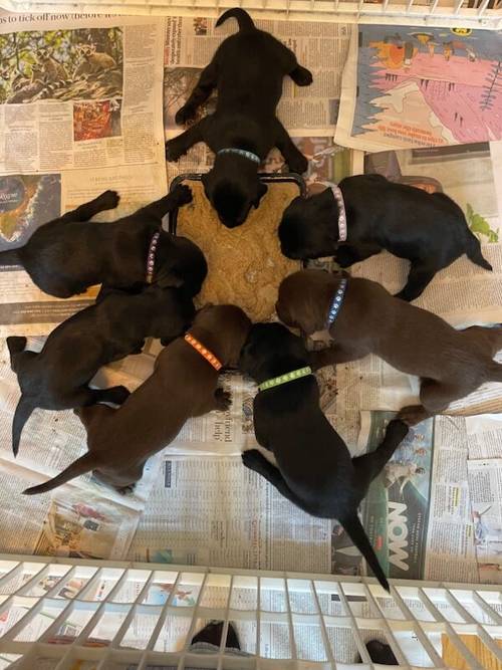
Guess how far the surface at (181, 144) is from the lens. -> Maybe 1129 mm.
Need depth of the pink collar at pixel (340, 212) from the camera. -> Somewhere near 1006 mm.
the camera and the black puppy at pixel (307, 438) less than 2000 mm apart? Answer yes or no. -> Yes.
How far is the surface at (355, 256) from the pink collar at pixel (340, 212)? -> Looks like 101 mm.
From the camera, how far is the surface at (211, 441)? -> The surface at (211, 441) sits about 1092 mm away.
